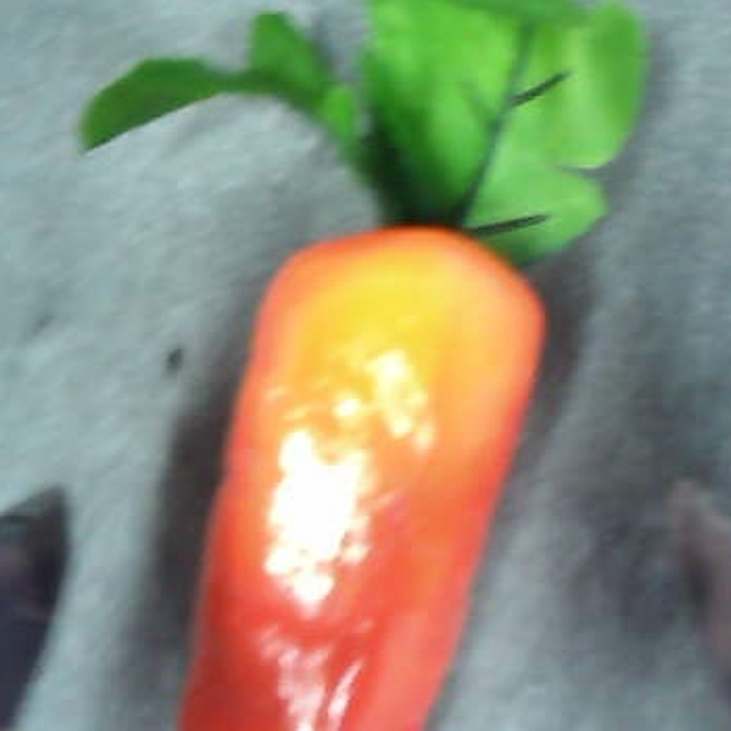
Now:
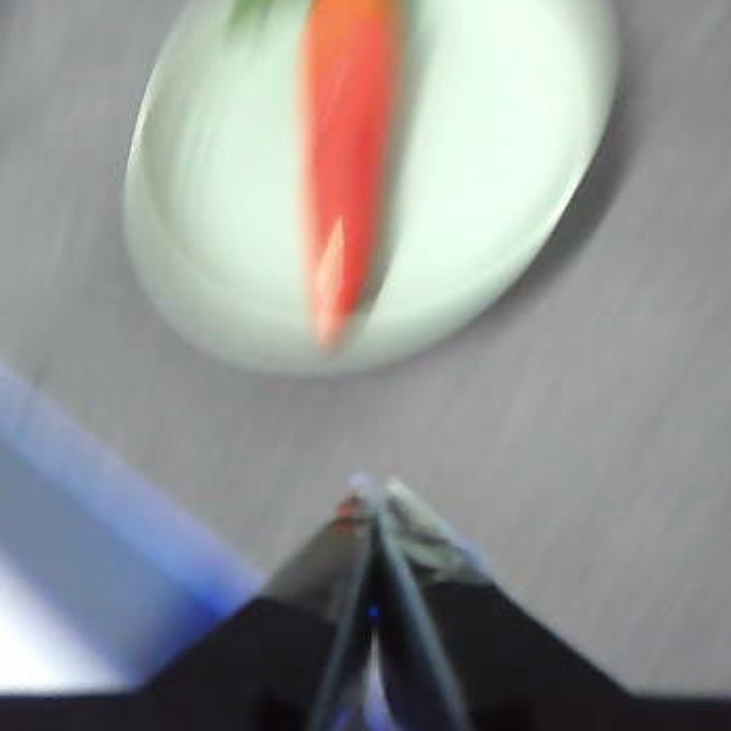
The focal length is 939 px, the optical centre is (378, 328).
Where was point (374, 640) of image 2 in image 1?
on the gripper
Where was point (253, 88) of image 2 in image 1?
out of view
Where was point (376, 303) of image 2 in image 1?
out of view
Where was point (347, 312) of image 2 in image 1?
out of view
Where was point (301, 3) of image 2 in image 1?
out of view
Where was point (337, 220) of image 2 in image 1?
out of view
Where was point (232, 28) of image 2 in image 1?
out of view
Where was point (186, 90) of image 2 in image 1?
out of view
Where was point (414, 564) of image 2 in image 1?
on the gripper
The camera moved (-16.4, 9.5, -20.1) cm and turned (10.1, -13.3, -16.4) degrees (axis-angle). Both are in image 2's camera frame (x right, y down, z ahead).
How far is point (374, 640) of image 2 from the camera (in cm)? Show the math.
In image 1: it moves with the camera, so can't triangulate
Estimated depth ≈ 12.2 cm
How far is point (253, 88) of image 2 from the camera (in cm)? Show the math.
In image 1: out of view, so can't triangulate
Estimated depth ≈ 44.1 cm
